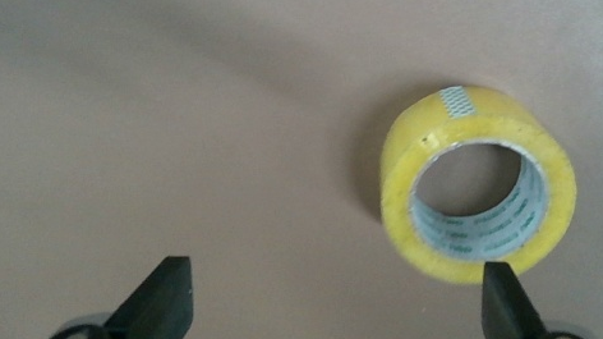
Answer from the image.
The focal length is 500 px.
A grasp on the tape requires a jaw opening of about 10.8 centimeters.
